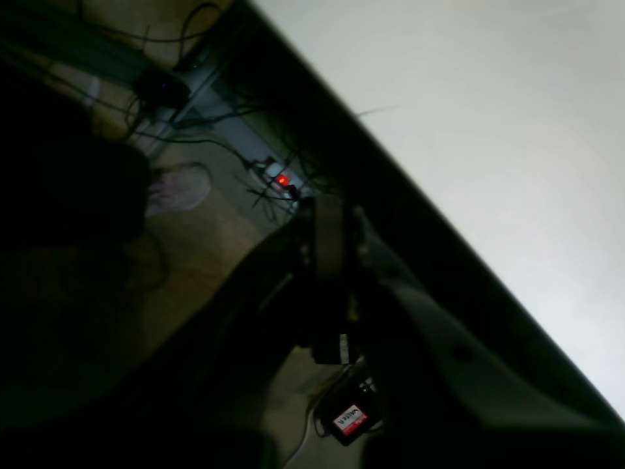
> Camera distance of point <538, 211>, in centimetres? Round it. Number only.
13
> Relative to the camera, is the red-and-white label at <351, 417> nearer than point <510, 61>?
no
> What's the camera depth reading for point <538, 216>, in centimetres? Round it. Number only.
13
